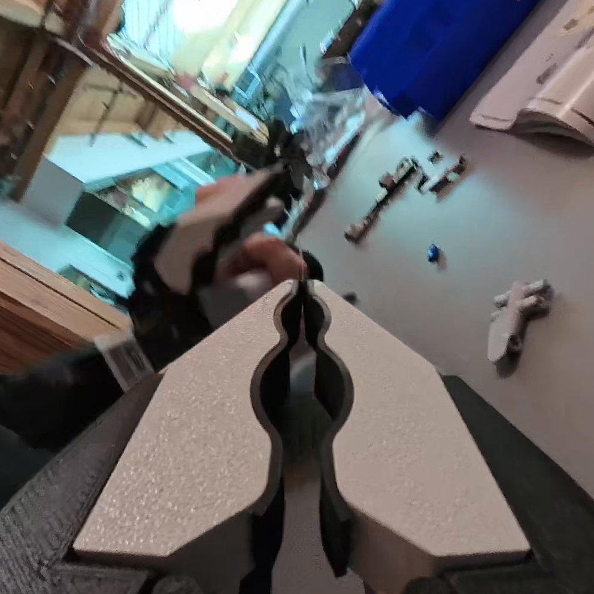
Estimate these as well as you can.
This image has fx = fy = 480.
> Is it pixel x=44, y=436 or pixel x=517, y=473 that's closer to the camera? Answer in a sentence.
In the comparison between pixel x=44, y=436 and pixel x=517, y=473, the closer to the camera is pixel x=517, y=473.
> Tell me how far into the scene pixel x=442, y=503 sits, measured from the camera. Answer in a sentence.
The camera is separated from pixel x=442, y=503 by 6.8 cm.
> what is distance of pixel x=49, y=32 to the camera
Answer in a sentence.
The photo places pixel x=49, y=32 at a depth of 470.8 cm.
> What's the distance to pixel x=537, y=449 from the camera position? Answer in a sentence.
From the look of it, pixel x=537, y=449 is 7.7 cm from the camera.
